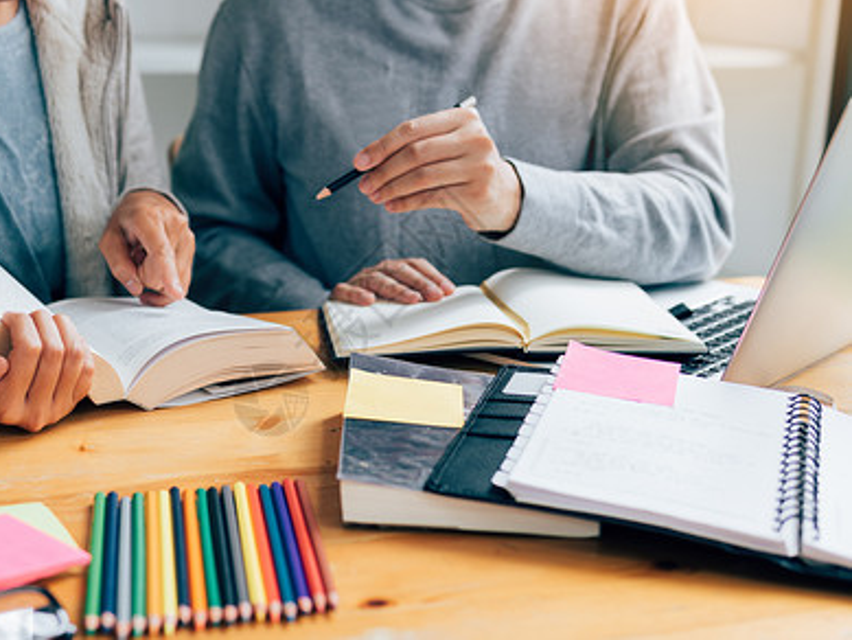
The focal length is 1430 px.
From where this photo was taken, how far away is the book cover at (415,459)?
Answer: About 82.9 centimeters from the camera.
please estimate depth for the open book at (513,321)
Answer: I'd estimate 106.8 centimeters.
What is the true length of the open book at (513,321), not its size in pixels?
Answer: It's about 27.2 centimeters long.
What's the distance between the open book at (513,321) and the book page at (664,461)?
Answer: It comes to 28.4 centimeters.
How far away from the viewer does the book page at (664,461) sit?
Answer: Its depth is about 80.0 centimeters.
